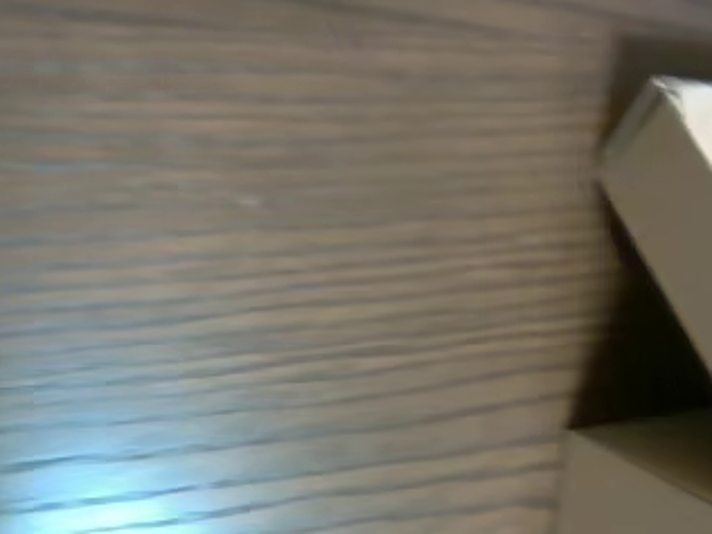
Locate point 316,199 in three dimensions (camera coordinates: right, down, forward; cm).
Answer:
(-1.2, -2.0, 22.3)

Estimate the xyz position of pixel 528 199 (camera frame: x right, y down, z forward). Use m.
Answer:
(0.059, -0.023, 0.260)

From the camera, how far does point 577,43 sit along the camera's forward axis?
0.258 m

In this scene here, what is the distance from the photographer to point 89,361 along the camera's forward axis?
7.84 inches

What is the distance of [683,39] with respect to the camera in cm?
28.0

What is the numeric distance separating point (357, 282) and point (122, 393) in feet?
0.260

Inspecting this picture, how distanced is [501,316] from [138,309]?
12.7 centimetres

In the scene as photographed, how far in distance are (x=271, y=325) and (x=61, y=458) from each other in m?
0.071

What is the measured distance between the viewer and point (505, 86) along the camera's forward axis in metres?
0.247

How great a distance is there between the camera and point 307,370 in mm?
231

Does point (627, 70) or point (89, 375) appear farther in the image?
point (627, 70)

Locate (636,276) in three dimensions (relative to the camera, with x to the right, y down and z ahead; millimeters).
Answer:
(109, 4, 289)

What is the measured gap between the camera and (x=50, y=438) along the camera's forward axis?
7.77 inches

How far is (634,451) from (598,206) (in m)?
0.090

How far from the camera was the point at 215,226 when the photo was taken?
0.688ft

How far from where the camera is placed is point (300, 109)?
0.216m

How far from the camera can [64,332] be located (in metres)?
0.195

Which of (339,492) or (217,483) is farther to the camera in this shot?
(339,492)

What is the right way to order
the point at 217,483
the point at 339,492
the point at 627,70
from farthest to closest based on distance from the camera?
the point at 627,70
the point at 339,492
the point at 217,483

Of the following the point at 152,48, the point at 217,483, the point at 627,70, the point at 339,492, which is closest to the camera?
the point at 152,48

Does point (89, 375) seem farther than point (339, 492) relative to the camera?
No

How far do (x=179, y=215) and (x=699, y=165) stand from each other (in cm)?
16.0

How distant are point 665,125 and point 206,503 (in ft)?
0.627
